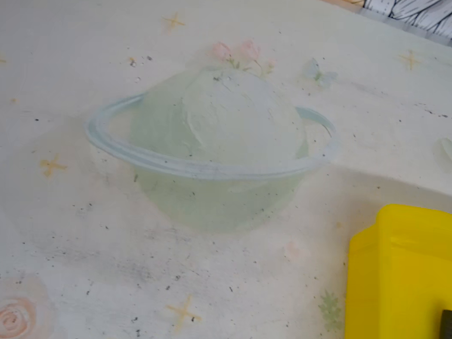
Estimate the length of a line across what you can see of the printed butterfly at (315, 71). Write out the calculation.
Real size ≈ 4.1 cm
Opposite edges: (305, 65), (332, 82)
Size in pixels = √((332 − 305)² + (82 − 65)²) = 32 px
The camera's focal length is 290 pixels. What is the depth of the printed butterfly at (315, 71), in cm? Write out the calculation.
Depth = focal length × real size ÷ size in pixels = 290 × 4.1 ÷ 32 = 37.2 cm
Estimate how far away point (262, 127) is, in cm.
33.9
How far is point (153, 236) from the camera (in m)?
0.279
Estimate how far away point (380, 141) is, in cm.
36.1
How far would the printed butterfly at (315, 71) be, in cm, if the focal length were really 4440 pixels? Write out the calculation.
Depth = focal length × real size ÷ size in pixels = 4440 × 4.1 ÷ 32 = 568.9 cm
